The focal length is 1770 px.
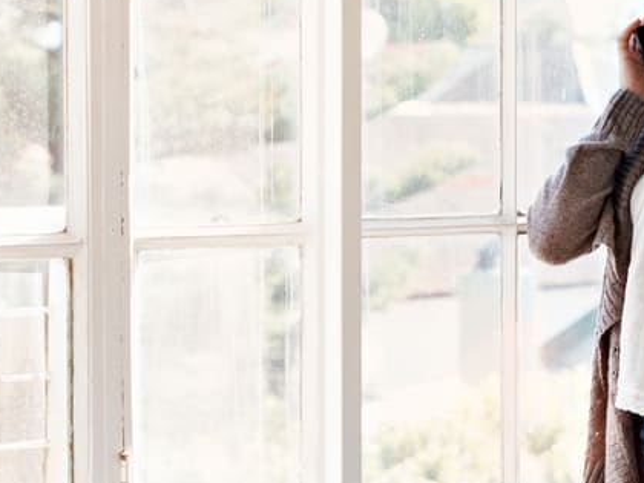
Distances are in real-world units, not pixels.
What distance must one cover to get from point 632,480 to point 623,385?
0.17 meters

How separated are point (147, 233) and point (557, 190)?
2.31ft

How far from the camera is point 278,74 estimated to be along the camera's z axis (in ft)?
9.90

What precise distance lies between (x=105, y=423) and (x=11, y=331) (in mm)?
213

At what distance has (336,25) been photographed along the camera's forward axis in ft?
9.67

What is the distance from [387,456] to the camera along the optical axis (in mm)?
3133

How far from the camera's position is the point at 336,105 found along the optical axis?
296cm

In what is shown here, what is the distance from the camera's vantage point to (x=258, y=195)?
118 inches

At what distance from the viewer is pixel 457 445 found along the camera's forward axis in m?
3.20

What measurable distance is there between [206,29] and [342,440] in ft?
2.39

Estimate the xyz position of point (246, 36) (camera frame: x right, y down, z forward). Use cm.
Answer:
(-13, -35, 299)

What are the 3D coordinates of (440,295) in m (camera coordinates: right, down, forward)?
(0.21, 0.10, 3.19)

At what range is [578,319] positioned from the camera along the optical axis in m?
3.31

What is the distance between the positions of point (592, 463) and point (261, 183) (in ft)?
2.55

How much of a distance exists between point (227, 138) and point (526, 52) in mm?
625

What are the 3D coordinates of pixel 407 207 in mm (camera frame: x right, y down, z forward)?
(152, -60, 3160)

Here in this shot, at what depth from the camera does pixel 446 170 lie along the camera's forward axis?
10.5 ft

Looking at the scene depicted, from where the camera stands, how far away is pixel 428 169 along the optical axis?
3175mm
